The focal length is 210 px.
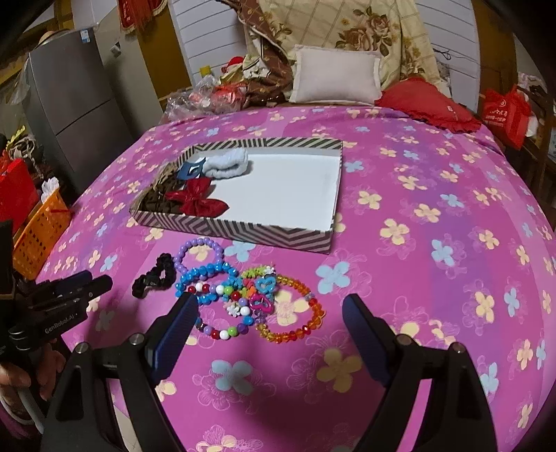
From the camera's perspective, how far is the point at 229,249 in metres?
0.26

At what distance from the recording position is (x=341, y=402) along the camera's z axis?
5.01 inches

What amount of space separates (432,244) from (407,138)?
13.18 inches

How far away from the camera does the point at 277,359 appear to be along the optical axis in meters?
0.16

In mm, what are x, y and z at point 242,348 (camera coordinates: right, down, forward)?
(-24, 101, 176)

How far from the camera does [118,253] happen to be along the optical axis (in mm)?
301

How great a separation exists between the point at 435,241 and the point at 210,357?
28.6 centimetres

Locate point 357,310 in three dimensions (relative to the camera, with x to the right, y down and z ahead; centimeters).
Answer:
(4.4, 3.6, 9.5)

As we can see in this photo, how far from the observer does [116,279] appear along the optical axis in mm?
262

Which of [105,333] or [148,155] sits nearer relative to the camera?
[105,333]

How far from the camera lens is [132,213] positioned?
1.018 ft

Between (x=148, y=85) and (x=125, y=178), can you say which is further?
(x=148, y=85)

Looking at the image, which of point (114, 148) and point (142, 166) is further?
point (114, 148)

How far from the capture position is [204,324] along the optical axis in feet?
0.63

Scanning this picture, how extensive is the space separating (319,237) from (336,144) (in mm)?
223

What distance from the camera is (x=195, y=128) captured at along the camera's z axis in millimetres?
686

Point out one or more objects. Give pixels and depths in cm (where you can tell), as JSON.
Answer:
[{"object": "light blue band", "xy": [228, 163]}, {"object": "blue bracelet", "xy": [205, 274]}, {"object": "striped box", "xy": [243, 231], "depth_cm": 24.1}, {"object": "red bow", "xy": [197, 201], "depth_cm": 30.8}, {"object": "orange bracelet", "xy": [295, 309]}, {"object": "purple bead bracelet", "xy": [197, 251]}]

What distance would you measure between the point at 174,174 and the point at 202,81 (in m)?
0.88
